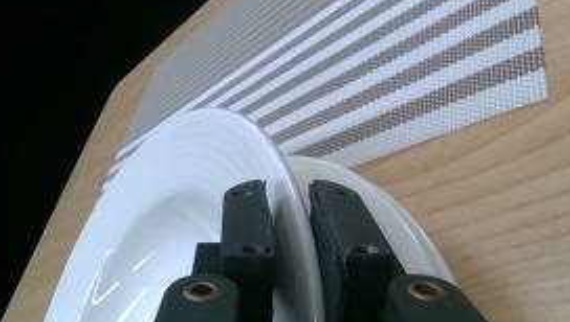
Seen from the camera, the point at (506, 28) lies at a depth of 8 inches.
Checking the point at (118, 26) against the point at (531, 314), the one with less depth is the point at (531, 314).
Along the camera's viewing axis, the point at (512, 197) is 6 inches out.
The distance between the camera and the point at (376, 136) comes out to 9 inches.
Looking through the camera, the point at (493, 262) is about 6 inches away.
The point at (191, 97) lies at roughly 17 inches from the camera.
